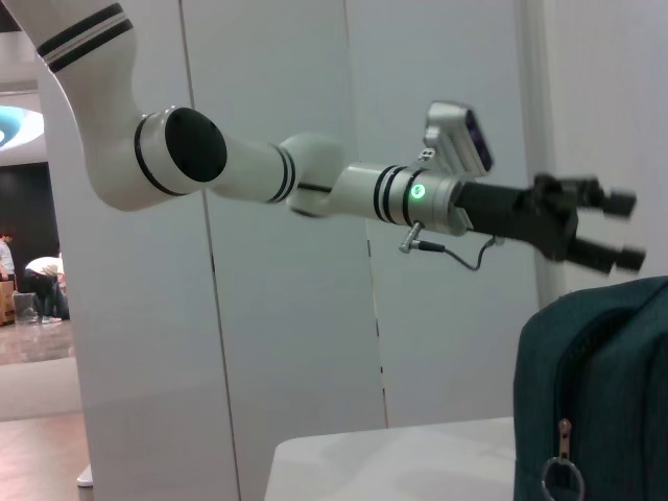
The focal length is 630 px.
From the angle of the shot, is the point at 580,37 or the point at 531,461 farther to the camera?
the point at 580,37

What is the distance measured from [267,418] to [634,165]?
1042 millimetres

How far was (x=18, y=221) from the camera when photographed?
169.85 inches

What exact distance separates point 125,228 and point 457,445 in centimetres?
112.7

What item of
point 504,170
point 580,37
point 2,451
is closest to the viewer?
point 580,37

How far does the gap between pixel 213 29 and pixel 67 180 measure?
20.26 inches

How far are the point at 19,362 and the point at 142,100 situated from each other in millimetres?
2635

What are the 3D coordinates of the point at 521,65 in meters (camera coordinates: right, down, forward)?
(0.392, -0.407, 1.382)

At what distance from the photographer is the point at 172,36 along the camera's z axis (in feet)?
4.870

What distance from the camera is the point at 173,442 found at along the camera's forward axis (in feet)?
5.303

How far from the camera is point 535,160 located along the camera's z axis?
1410 millimetres

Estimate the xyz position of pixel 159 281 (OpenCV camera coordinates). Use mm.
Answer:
(-451, 71, 1573)

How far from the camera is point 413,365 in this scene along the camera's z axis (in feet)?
5.067

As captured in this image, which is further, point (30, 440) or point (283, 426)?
point (30, 440)

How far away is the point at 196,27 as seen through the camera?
147.5 centimetres

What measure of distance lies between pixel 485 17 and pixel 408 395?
88.8 cm

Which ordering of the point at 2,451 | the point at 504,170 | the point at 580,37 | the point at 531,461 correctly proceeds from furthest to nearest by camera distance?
the point at 2,451 → the point at 504,170 → the point at 580,37 → the point at 531,461

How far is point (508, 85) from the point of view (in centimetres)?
137.8

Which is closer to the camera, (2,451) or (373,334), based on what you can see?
(373,334)

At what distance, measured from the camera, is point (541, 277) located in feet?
4.832

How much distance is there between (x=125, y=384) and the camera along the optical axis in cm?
161.2

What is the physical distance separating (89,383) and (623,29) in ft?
4.669

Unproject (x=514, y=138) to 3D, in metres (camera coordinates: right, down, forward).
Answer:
(0.380, -0.251, 1.391)
